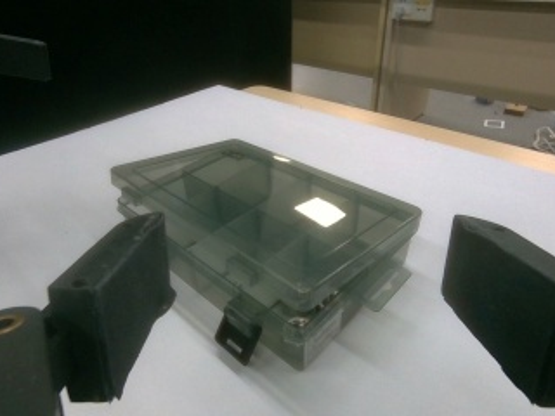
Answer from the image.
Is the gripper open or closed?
It is open.

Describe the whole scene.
A translucent grey-green plastic case with inner dividers sits on a white tabletop, with light reflecting off its lid. Two dark gripper fingers reach in from the left and right edges. Behind the table there is a black area on the left and a beige wall with some clutter on the right.

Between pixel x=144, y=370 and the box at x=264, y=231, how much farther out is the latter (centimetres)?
Around 6.6 cm

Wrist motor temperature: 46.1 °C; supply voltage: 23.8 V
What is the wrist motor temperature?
The wrist motor temperature is 46.1 °C.

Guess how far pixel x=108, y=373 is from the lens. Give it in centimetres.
Around 6.4 cm

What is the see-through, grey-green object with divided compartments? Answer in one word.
Box

